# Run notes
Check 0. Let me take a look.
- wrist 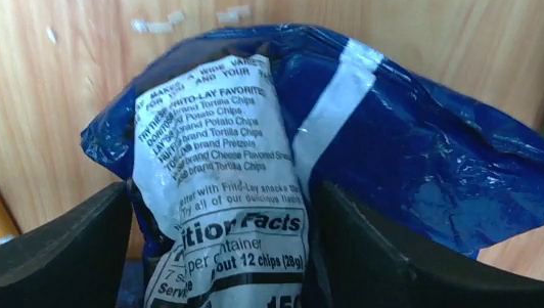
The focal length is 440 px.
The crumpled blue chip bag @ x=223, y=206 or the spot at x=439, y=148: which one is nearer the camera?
crumpled blue chip bag @ x=223, y=206

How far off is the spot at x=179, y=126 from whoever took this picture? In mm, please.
116

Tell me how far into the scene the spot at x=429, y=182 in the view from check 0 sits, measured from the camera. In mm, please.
137

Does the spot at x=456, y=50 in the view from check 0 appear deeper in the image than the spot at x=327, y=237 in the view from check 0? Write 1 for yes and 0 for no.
1

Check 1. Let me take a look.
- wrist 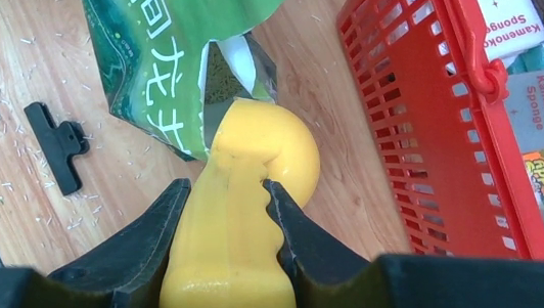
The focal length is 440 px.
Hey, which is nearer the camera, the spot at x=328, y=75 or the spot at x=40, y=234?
spot at x=40, y=234

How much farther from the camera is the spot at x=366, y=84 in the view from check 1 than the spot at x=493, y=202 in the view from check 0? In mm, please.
330

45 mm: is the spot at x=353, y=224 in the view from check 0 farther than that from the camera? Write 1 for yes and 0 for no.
1

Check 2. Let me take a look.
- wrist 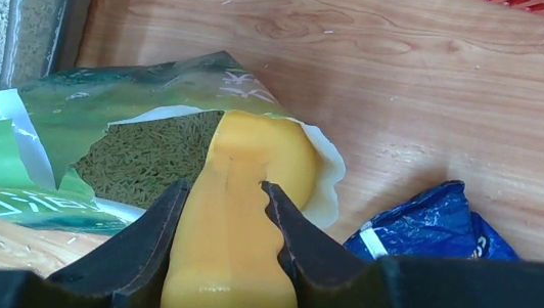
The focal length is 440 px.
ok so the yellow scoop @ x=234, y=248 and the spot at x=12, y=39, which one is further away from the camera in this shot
spot at x=12, y=39

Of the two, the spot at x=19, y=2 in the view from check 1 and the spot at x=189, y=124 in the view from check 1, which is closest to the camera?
spot at x=189, y=124 in the view from check 1

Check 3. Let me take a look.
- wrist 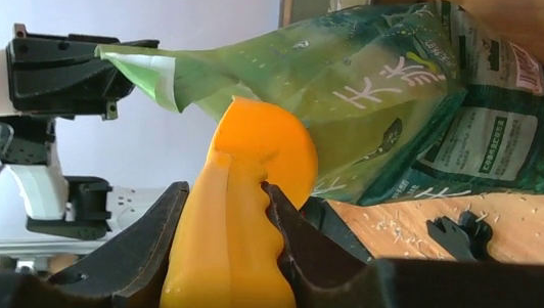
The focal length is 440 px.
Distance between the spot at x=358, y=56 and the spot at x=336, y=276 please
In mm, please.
232

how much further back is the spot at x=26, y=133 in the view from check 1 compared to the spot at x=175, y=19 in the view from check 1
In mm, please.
154

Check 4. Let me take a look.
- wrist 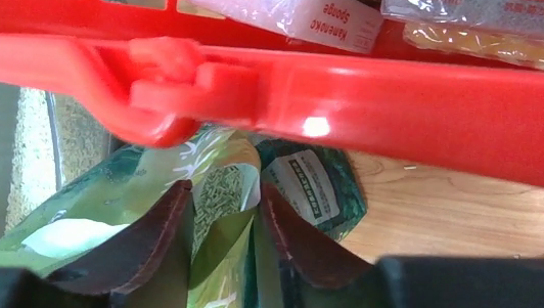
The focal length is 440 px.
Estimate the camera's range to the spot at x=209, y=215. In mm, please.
152

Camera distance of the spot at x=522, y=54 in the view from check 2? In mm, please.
357

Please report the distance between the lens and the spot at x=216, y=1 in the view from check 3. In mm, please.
937

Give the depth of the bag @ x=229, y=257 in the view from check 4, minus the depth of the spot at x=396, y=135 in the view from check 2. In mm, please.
-224

